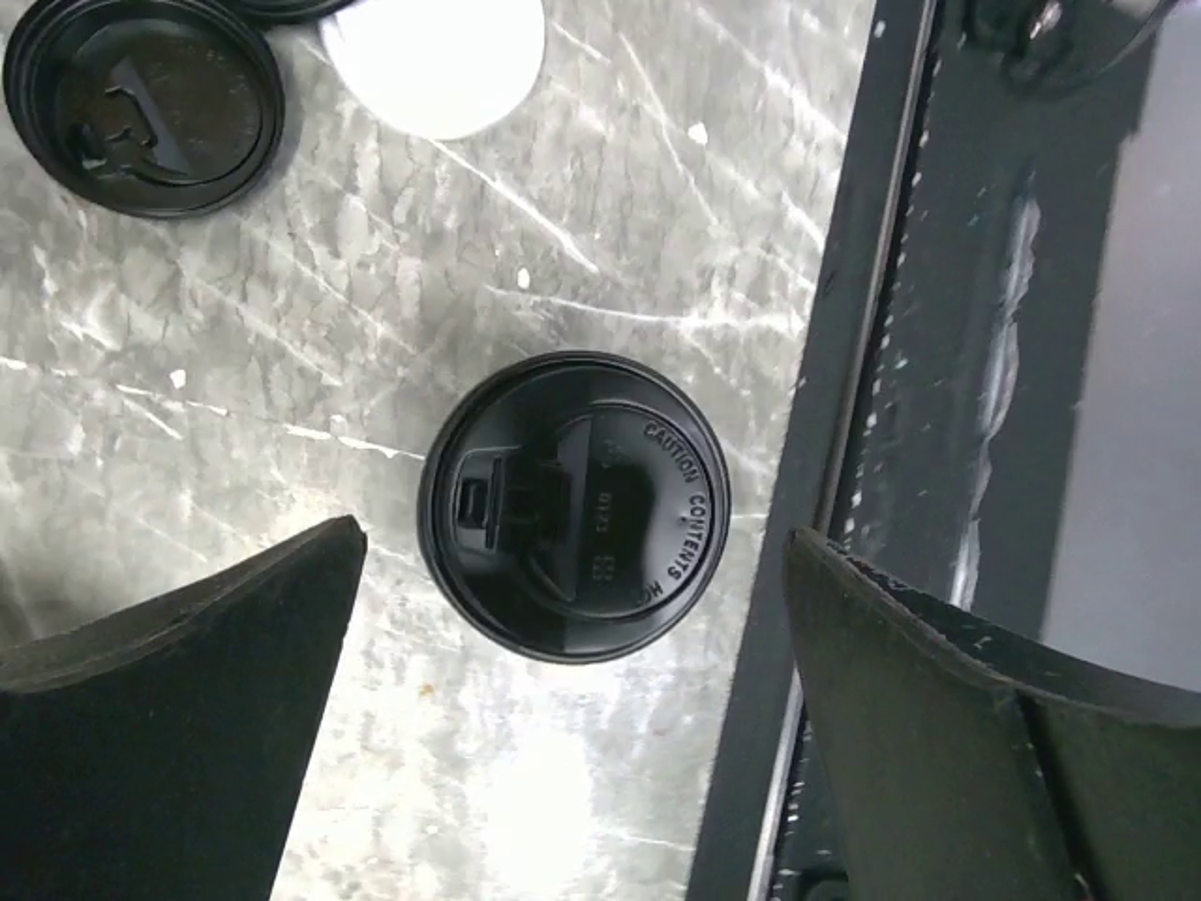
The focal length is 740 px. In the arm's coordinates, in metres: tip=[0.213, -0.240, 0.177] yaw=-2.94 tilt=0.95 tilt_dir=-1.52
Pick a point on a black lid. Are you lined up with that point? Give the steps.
Black lid: pixel (573, 502)
Spot straight below the gripper: (539, 530)
Gap right in the picture: about 0.009 m
Gap up in the picture: about 0.007 m
Picture right, in the arm's axes = (cos(yaw), sin(yaw)) = (cos(-2.94), sin(-2.94)) = (-0.980, -0.200)
Picture up, in the arm's axes = (-sin(yaw), cos(yaw)) = (0.200, -0.980)
Move = gap right * picture right + gap up * picture up = 0.009 * (-0.980, -0.200) + 0.007 * (0.200, -0.980) = (-0.007, -0.009) m
Goal = tip + move = (0.213, -0.240) + (-0.007, -0.009) = (0.206, -0.249) m
Length of the move = sqrt((-0.007)^2 + (-0.009)^2) = 0.011 m
Lined up (within 0.02 m)? 0.011 < 0.02, so yes
